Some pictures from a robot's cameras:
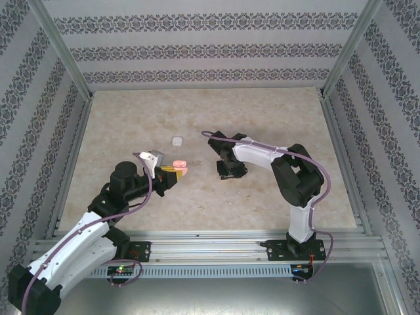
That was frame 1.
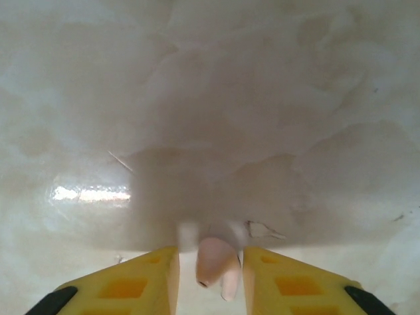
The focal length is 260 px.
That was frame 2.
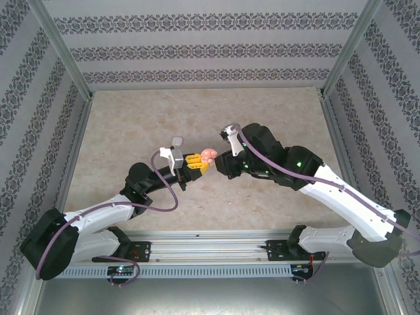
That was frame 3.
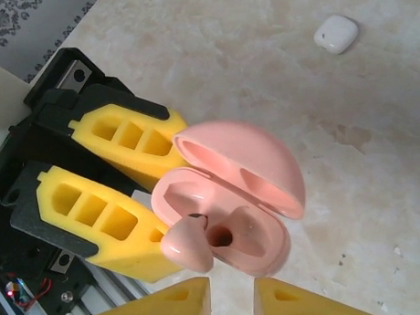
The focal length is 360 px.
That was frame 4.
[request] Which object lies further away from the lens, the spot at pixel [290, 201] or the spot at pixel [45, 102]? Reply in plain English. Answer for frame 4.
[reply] The spot at pixel [45, 102] is further away.
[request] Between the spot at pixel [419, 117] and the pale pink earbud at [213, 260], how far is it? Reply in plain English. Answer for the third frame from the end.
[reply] Around 3.2 in, point to point.
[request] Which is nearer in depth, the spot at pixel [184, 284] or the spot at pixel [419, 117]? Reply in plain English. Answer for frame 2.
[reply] That's the spot at pixel [419, 117].
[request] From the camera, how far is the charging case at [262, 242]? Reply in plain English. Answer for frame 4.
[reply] Maybe 4.3 in.
